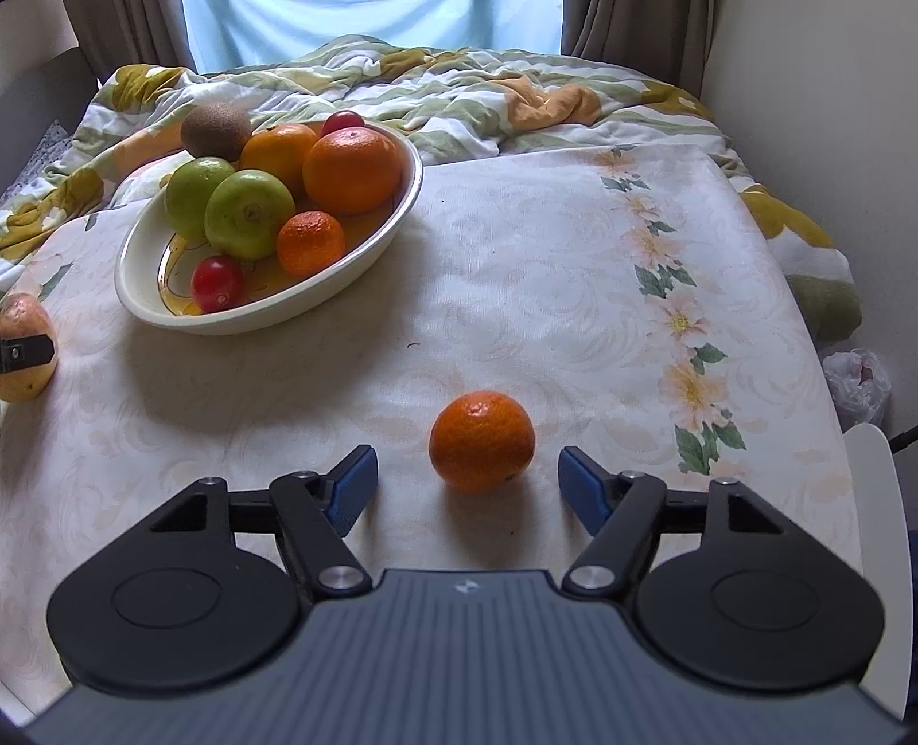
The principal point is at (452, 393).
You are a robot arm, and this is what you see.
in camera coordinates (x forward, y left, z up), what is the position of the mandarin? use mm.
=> (137, -6, -29)
